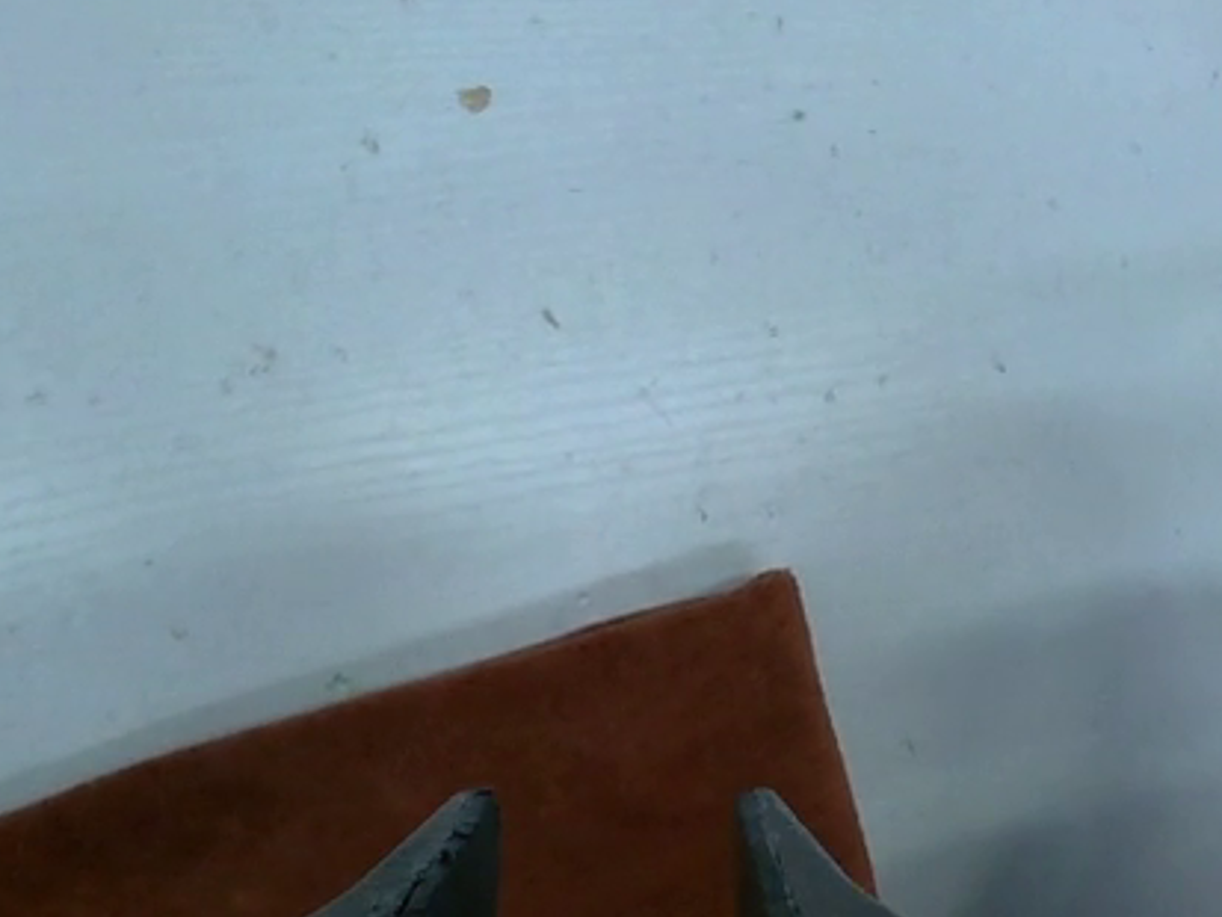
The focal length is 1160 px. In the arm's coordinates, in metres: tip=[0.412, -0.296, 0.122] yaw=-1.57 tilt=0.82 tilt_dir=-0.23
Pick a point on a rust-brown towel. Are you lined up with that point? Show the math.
Rust-brown towel: at (605, 729)
Where the gripper would land, going straight down: (534, 716)
Gap right in the picture ≈ 0.014 m
Gap up in the picture ≈ -0.003 m
Picture right, in the arm's axes = (cos(yaw), sin(yaw)) = (cos(-1.57), sin(-1.57)) = (0.001, -1.000)
Picture up, in the arm's axes = (-sin(yaw), cos(yaw)) = (1.000, 0.001)
Move = gap right * picture right + gap up * picture up = 0.014 * (0.001, -1.000) + (-0.003) * (1.000, 0.001) = (-0.003, -0.014) m
New position = tip + move = (0.412, -0.296) + (-0.003, -0.014) = (0.409, -0.310) m
Distance to move = sqrt((-0.003)^2 + (-0.014)^2) = 0.014 m
Lined up (within 0.02 m)? 0.014 < 0.02, so yes
